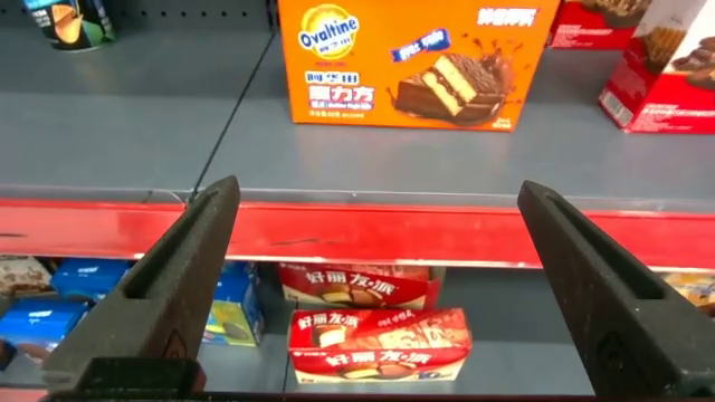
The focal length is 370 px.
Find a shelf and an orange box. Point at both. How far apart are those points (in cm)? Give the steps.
Shelf: pixel (369, 228), depth ≈ 23.7 cm
Orange box: pixel (413, 61), depth ≈ 26.1 cm
Offset across the image ≈ 12.1 cm
Depth offset = 26.1 − 23.7 = 2.4 cm
Distance = √(offset across the image² + depth offset²) = √(12.1² + 2.4²) = 12.3 cm
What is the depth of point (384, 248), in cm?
24.1
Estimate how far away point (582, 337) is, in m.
0.089
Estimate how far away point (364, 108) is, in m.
0.289
